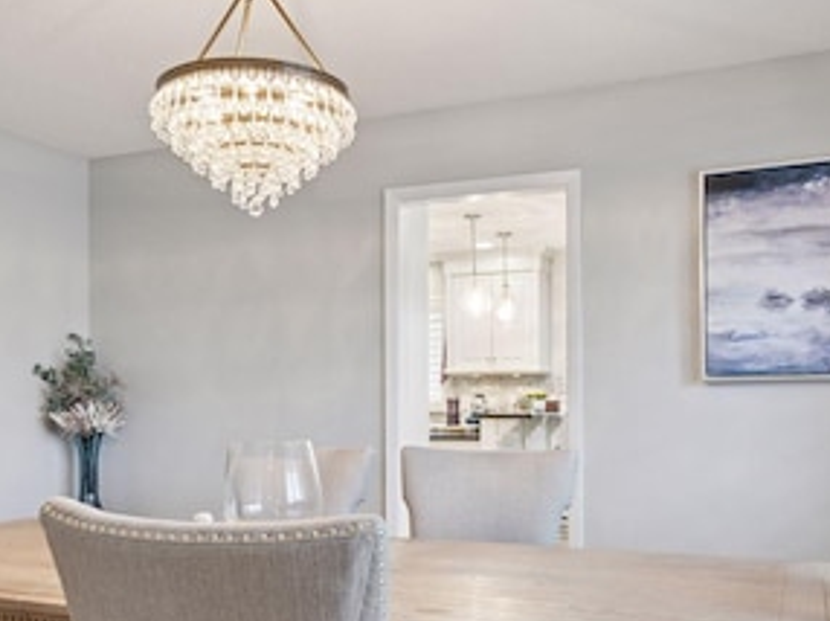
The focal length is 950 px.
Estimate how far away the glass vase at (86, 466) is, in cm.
462.1
